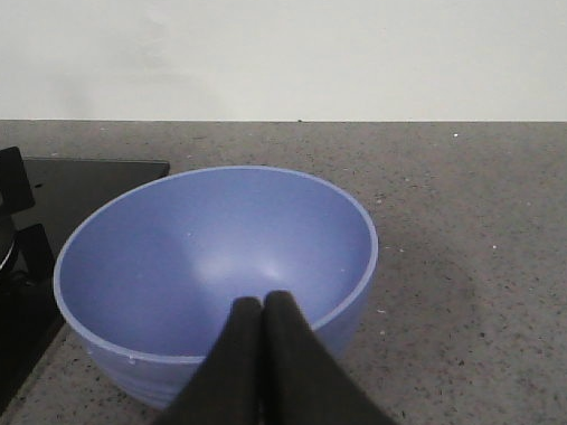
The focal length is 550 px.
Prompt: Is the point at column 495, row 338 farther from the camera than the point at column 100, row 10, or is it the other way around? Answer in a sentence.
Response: Comparing the point at column 100, row 10 and the point at column 495, row 338, the more distant object is the point at column 100, row 10.

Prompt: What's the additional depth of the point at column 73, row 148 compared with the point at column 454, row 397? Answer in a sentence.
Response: Behind the point at column 454, row 397, at a greater camera distance, sits the point at column 73, row 148, by 25.8cm.

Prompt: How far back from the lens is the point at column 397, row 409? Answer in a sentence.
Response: Relative to the camera, the point at column 397, row 409 sits at a depth of 26.4cm.

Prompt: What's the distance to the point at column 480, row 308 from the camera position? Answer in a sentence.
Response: The camera sees the point at column 480, row 308 at a depth of 31.7cm.

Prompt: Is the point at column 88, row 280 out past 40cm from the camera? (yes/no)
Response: No.

